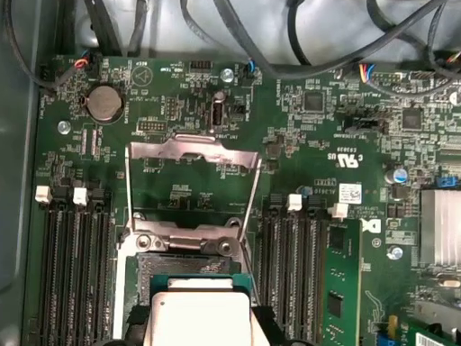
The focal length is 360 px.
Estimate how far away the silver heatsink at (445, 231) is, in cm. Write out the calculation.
True span ≈ 4.0 cm
Edges: (445, 190), (445, 264)
Span in pixels = 264 - 190 = 74 px
Distance = focal length × true span / span in pixels = 360 × 4.0 / 74 = 19.5 cm
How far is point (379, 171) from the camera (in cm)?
20.7
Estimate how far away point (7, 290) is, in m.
0.189
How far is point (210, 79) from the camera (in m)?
0.212
